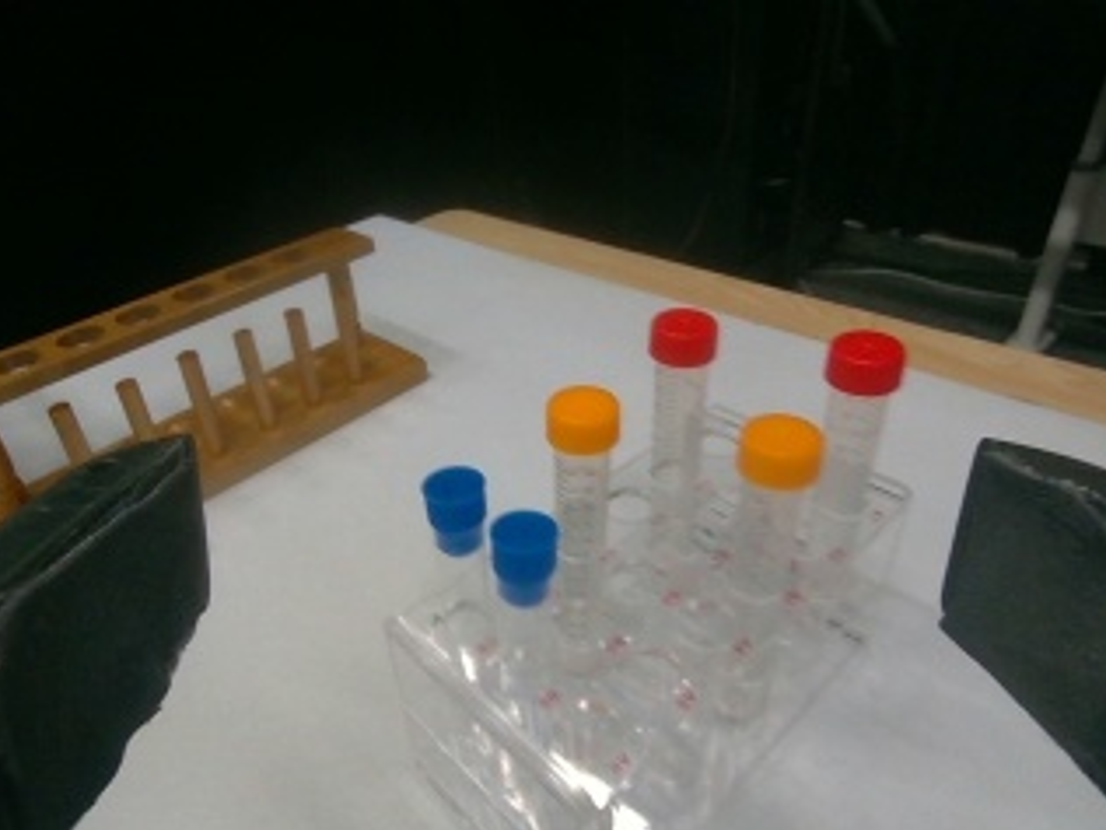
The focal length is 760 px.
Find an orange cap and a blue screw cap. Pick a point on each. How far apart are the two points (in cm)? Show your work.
Orange cap: at (582, 404), depth ≈ 21.2 cm
Blue screw cap: at (453, 488), depth ≈ 19.3 cm
Offset in the image plane ≈ 4.1 cm
Depth offset = 21.2 − 19.3 = 1.9 cm
Distance = √(offset in the image plane² + depth offset²) = √(4.1² + 1.9²) = 4.5 cm
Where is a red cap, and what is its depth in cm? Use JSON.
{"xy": [866, 358], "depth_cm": 21.1}
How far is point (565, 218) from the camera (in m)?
1.789
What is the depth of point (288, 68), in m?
1.071
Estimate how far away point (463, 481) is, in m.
0.194
